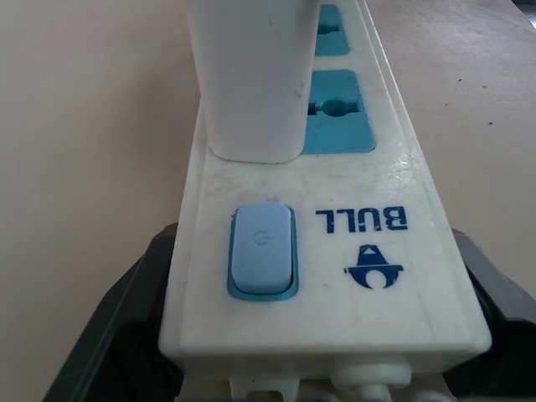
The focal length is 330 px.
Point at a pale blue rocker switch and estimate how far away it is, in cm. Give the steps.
Pixel: (264, 252)
Endpoints: (262, 203), (262, 301)
Size in pixels = 301 - 203 = 98 px
True size ~ 2.0 cm
Distance = focal length * true size / size in pixels = 330 * 2.0 / 98 = 6.7 cm
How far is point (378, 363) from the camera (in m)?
0.06
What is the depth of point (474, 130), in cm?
13.2
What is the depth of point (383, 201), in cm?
7.2
